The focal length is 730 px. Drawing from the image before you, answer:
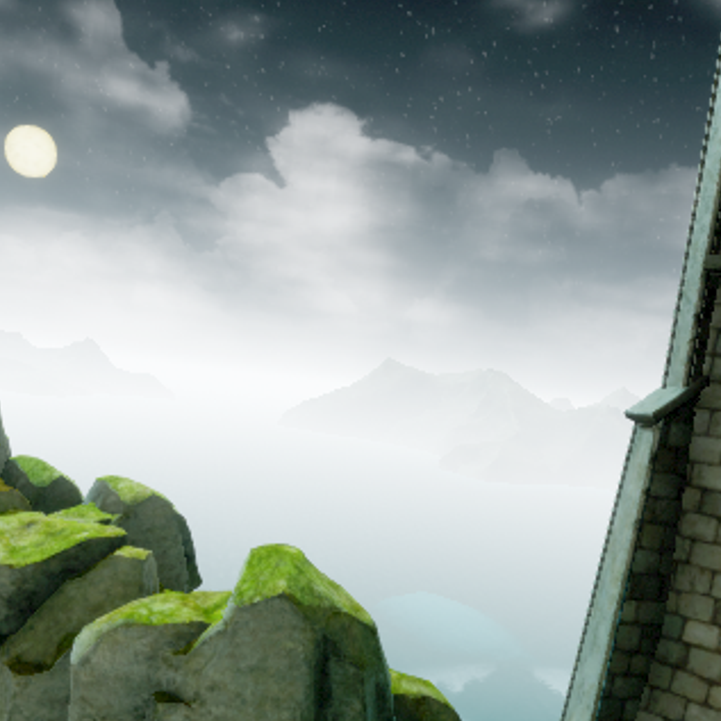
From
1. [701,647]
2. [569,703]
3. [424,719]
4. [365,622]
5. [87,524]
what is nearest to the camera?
[701,647]

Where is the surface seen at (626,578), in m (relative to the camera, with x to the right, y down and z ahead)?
(3.62, 3.04, 9.83)

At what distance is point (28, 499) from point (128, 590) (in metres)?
6.40

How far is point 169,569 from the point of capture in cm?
1805

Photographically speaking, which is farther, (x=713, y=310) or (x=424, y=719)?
(x=424, y=719)

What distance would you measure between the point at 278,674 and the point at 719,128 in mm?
9728

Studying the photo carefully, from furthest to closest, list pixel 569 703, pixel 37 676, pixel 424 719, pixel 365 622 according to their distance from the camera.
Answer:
pixel 424 719 → pixel 37 676 → pixel 365 622 → pixel 569 703

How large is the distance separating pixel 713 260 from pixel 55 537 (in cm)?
1330

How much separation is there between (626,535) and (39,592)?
37.0 feet

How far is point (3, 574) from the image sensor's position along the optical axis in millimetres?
13703

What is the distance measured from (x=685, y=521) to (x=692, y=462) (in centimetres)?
81

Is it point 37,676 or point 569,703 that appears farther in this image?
point 37,676

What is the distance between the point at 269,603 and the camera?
10.6m

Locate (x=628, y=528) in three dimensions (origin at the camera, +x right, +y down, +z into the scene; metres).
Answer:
(3.69, 2.40, 10.06)

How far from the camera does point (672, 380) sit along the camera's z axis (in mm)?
10444

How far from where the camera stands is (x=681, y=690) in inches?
380

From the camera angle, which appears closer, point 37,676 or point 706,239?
point 706,239

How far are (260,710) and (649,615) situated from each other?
18.9ft

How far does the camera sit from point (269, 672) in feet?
34.0

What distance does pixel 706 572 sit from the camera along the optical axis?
9799 millimetres

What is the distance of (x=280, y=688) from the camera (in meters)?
10.3

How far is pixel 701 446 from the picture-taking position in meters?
10.1

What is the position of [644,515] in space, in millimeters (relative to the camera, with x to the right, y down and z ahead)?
(3854, 2181, 9966)
